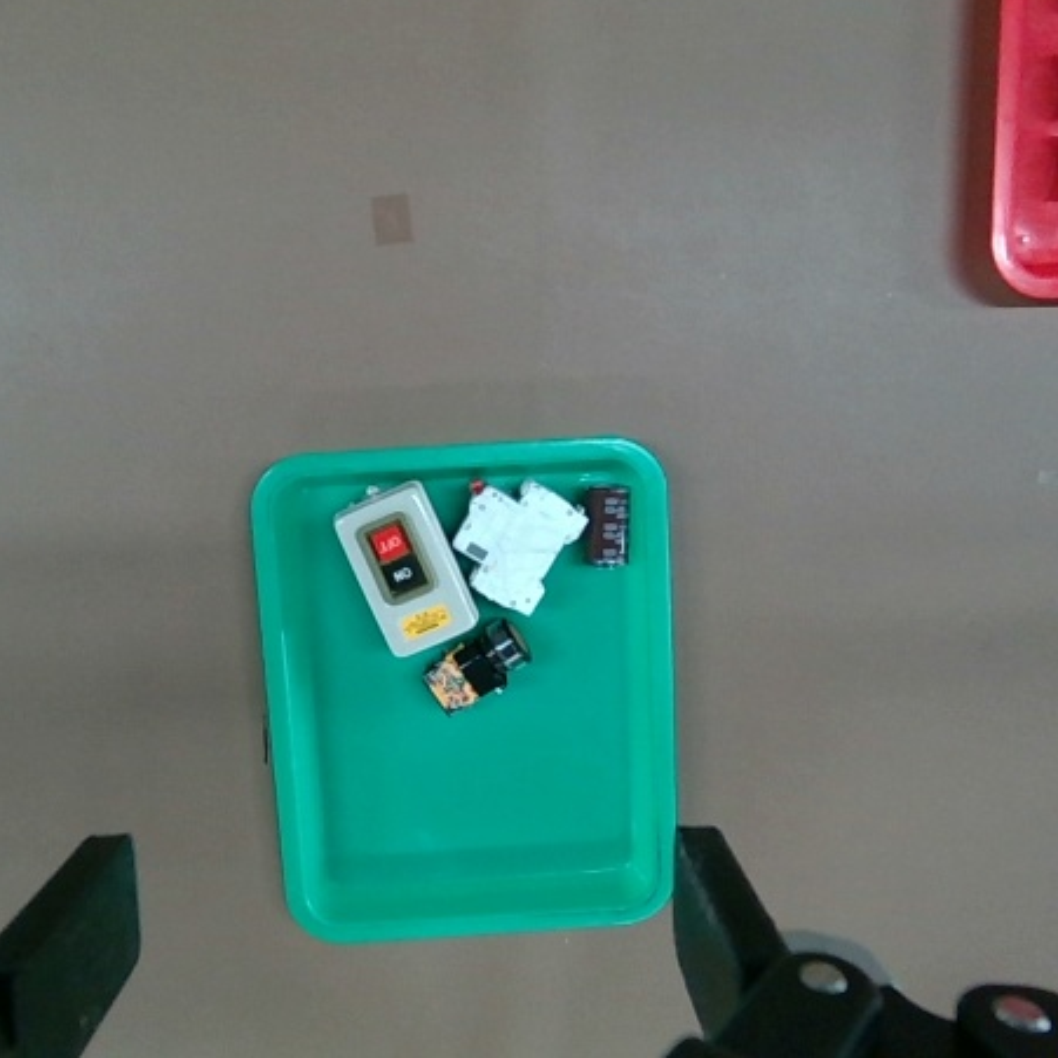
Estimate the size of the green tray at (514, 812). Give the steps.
Real span ≈ 32.9 cm
Edges: (456, 447), (484, 932)
Span in the image = √((484 - 456)² + (932 - 447)²) = 486 px
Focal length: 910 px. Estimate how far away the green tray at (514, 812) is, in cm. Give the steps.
Depth = focal length × real span / span in the image = 910 × 32.9 / 486 = 61.6 cm
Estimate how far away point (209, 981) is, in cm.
64.9
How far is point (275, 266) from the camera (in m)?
0.58
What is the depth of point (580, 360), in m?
0.59
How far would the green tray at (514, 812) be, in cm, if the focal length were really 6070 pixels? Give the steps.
Depth = focal length × real span / span in the image = 6070 × 32.9 / 486 = 410.9 cm
